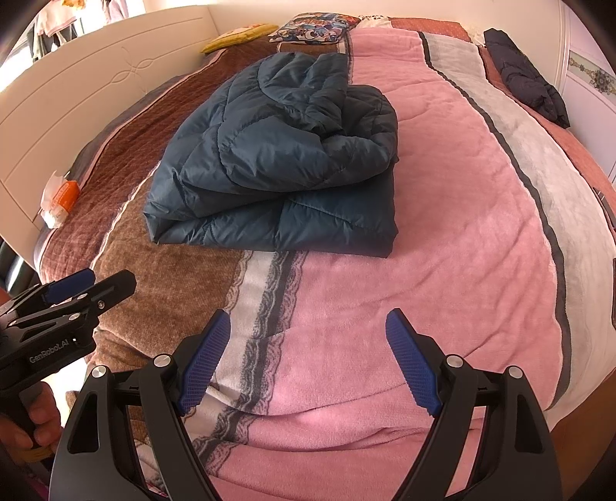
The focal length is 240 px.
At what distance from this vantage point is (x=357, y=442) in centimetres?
15.8

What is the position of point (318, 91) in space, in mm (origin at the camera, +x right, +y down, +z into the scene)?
(12, -168, 207)

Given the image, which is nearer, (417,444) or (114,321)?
(417,444)

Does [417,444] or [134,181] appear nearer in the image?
[417,444]

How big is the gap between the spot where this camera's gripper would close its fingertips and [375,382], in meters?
0.10

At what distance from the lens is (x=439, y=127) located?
362 millimetres

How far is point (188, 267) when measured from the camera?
0.26 meters

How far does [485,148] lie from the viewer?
321 mm

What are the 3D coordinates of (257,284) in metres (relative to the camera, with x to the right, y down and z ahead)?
(-0.051, 0.032, 0.244)

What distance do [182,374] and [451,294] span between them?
0.766 ft

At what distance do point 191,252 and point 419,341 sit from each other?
26.7 cm

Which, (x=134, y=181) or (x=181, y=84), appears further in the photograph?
(x=181, y=84)

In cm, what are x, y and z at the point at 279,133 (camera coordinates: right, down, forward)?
(-2.1, -9.1, 16.4)

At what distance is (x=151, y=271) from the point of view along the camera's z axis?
0.26m

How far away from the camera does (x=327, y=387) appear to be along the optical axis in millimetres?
183

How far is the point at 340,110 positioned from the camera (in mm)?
207

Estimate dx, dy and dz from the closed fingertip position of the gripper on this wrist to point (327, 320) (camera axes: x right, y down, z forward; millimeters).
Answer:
(18, 25, 85)

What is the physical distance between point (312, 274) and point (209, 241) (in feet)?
0.37

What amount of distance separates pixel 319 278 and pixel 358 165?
0.12m

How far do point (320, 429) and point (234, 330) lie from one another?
0.412 ft

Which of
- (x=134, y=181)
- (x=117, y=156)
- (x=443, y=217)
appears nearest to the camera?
(x=443, y=217)

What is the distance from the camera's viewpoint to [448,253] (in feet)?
0.74

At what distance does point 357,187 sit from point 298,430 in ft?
0.74

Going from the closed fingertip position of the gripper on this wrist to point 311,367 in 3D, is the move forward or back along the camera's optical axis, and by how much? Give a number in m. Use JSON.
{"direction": "forward", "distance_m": 0.065}

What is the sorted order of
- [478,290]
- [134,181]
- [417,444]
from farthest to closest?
1. [134,181]
2. [478,290]
3. [417,444]

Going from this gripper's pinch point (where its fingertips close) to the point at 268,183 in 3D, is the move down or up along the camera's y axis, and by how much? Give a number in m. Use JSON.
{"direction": "up", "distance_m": 0.092}

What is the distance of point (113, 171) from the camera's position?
43.4 centimetres
